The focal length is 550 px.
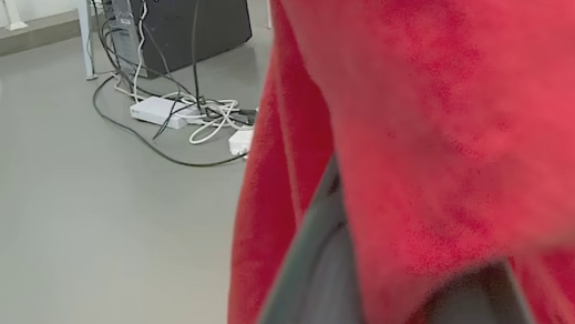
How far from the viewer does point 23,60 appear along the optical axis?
8.101ft

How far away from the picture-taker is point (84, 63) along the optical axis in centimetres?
213.5

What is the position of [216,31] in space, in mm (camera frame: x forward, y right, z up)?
(2210, -281, 519)

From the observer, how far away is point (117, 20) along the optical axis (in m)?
1.929

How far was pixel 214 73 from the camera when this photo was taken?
204.5 cm

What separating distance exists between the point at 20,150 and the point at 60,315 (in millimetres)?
776

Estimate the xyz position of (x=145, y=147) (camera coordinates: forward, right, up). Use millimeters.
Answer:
(1508, -357, 44)

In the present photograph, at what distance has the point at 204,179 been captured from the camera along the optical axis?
4.262 feet

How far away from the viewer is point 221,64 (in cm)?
213.7

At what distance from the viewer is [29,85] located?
2.150 metres

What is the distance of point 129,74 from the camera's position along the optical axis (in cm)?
196.1

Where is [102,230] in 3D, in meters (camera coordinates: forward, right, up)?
(1.197, -0.358, -0.129)

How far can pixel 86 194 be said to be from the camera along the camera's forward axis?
1.336 metres
